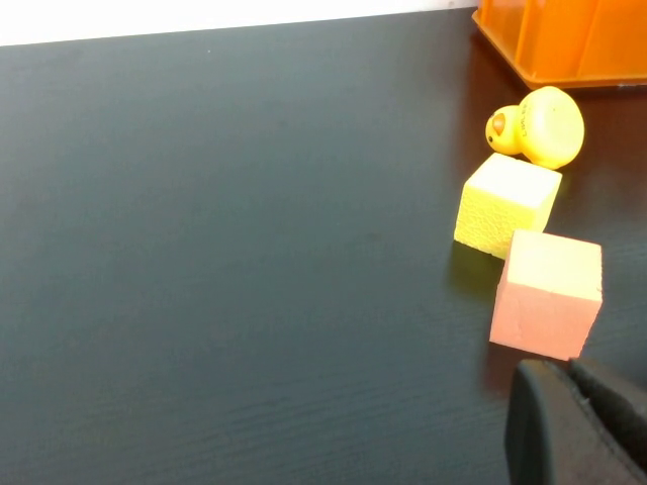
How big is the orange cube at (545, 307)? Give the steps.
Physical size ~ 4.7 cm
Endpoints: (535, 353), (563, 238)
Apparent size = sqrt((563 - 535)**2 + (353 - 238)**2) = 118 px
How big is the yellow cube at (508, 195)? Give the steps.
Physical size ~ 4.6 cm
Endpoints: (489, 252), (520, 160)
Apparent size = sqrt((520 - 489)**2 + (252 - 160)**2) = 97 px
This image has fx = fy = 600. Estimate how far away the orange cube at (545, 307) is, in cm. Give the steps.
Distance from the camera = focal length * physical size / apparent size = 600 * 4.7 / 118 = 23.9 cm
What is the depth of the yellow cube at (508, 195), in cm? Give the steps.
Distance from the camera = focal length * physical size / apparent size = 600 * 4.6 / 97 = 28.5 cm
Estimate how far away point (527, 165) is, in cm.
28.8
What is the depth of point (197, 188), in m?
0.333
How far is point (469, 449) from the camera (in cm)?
21.1
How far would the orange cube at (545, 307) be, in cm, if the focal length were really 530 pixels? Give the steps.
Distance from the camera = focal length * physical size / apparent size = 530 * 4.7 / 118 = 21.1 cm
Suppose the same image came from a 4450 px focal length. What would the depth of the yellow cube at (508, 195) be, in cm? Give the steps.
Distance from the camera = focal length * physical size / apparent size = 4450 * 4.6 / 97 = 211.0 cm
